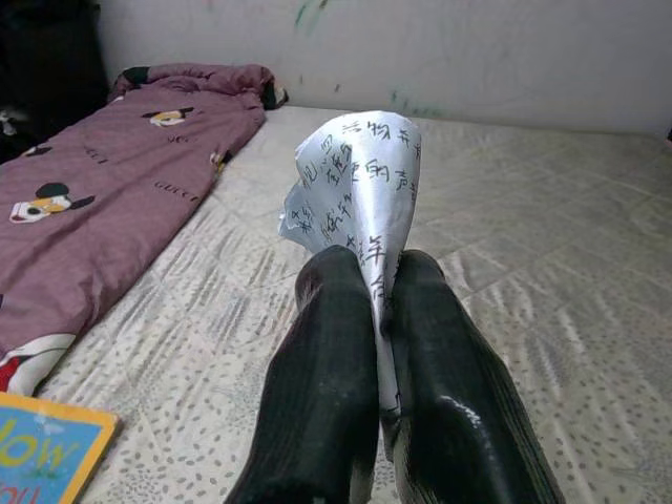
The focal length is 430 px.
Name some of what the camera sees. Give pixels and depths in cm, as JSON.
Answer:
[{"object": "white paper wrapper", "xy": [362, 193], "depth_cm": 8.7}]

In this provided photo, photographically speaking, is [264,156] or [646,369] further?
[264,156]

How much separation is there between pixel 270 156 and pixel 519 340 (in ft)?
2.280

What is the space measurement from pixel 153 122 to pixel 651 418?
1139 millimetres

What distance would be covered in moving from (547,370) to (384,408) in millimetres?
545

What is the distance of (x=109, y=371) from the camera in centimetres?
50.8

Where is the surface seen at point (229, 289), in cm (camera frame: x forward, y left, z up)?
(63.0, 15.7, -5.8)

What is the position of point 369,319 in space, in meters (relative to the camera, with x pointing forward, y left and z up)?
(0.069, -0.005, -0.011)

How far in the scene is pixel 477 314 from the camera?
0.608 meters

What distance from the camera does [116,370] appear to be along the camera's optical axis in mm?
509

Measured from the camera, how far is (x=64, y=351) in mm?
515

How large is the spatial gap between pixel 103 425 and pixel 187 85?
108.3 cm

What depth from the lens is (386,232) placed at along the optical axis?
83 millimetres

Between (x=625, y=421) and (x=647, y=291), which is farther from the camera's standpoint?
(x=647, y=291)

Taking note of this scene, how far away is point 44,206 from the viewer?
75.9 cm

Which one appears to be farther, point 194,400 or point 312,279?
point 194,400

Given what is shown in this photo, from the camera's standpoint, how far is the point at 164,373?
507 millimetres

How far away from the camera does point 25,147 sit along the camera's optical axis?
118.7 cm
